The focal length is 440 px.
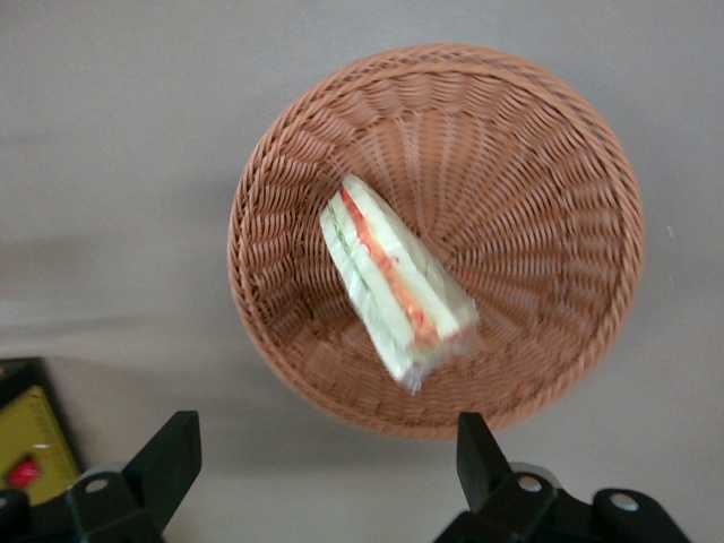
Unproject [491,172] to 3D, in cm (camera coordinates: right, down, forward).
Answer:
(9.4, -7.8, 32.6)

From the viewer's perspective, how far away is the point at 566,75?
1.029 ft

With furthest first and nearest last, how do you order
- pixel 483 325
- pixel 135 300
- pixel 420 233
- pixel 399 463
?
pixel 399 463 → pixel 135 300 → pixel 483 325 → pixel 420 233

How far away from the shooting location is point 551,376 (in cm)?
34.4

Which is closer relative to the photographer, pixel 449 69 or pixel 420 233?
pixel 449 69

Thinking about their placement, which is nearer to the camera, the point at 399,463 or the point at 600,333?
the point at 600,333

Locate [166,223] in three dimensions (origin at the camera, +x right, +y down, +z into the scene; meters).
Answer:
(-0.166, -0.045, 0.367)

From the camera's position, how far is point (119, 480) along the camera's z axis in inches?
4.24

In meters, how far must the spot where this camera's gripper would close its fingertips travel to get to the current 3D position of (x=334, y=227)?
0.18

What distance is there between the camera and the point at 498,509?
94 millimetres

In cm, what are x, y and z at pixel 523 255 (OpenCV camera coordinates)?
(12.4, -1.8, 34.5)

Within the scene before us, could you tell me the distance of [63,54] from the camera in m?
0.33

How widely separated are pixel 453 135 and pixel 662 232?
0.19m

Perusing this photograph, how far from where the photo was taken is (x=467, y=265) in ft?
1.15

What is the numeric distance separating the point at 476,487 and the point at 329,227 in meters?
0.23

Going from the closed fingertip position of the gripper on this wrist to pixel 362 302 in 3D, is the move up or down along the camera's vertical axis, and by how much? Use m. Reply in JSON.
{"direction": "up", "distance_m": 0.036}

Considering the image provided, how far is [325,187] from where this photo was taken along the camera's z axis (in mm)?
339

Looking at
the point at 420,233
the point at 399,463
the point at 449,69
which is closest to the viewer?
the point at 449,69

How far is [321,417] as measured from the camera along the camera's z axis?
42.8 cm

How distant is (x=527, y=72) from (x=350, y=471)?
0.39 metres

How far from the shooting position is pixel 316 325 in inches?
14.95

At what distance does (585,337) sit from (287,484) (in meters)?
0.33

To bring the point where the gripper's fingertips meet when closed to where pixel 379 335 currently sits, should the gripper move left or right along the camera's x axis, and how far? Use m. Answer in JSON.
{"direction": "right", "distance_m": 0.021}

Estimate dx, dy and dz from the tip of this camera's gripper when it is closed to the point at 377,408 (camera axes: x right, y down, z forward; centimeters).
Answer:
(2.2, 5.8, 20.4)

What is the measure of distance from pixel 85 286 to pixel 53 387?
0.401 ft

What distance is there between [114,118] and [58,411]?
30.2 cm

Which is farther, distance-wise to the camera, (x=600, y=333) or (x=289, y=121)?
(x=600, y=333)
